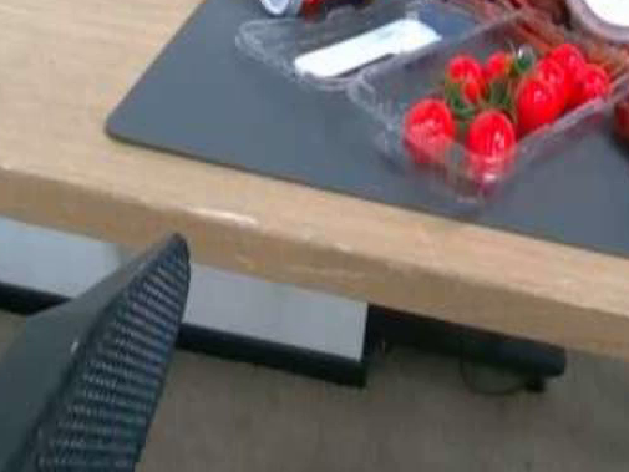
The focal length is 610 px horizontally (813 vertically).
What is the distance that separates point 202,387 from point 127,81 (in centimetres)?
86.1

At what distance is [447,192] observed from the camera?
0.288 metres

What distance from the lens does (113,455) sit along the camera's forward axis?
0.095 m

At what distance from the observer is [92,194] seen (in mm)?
276

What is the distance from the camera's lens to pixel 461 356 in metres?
1.265

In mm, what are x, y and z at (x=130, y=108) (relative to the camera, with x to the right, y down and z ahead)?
(-93, -49, 321)

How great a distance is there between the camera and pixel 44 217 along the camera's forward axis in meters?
0.285

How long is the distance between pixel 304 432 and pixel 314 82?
841mm

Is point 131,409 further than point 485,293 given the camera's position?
No

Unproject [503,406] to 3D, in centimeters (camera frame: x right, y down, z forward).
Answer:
(38.4, 25.9, 119.0)

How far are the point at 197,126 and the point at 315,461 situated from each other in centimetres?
83.2

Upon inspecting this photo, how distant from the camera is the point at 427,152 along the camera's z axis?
0.926 ft

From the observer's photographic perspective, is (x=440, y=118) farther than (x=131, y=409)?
Yes

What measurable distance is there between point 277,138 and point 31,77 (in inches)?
5.28

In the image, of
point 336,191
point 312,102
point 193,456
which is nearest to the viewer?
point 336,191

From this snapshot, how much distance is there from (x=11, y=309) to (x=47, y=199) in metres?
1.065

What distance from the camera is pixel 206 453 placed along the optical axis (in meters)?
1.067

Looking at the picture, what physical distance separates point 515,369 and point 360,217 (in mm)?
1023

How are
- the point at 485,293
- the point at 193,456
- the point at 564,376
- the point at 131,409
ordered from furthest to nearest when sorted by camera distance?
the point at 564,376, the point at 193,456, the point at 485,293, the point at 131,409

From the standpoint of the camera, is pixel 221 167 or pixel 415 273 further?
pixel 221 167

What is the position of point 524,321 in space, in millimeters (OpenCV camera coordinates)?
(95, 29, 263)

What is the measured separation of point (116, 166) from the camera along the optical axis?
289mm

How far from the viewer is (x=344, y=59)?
385 millimetres
